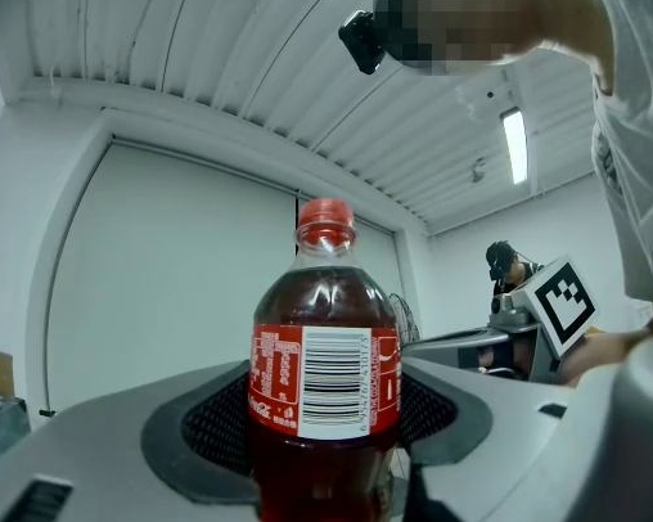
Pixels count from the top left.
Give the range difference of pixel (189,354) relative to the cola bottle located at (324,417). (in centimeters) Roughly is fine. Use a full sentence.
Pixel (189,354) is more remote from the camera than the cola bottle located at (324,417) by 88 centimeters.
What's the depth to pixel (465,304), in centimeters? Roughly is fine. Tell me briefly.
The z-distance from the camera to pixel (465,304) is 261 centimeters.
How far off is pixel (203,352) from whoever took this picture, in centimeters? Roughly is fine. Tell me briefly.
The camera sees pixel (203,352) at a depth of 99 centimeters.
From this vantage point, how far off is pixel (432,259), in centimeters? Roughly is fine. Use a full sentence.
Seen from the camera, pixel (432,259) lies at a depth of 309 centimeters.
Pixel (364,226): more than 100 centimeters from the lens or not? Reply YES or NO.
YES
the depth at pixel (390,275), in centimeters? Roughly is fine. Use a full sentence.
From the viewpoint of this photo, pixel (390,275) is 249 centimeters away.
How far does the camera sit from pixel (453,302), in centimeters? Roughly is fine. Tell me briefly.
Pixel (453,302) is at a depth of 275 centimeters.
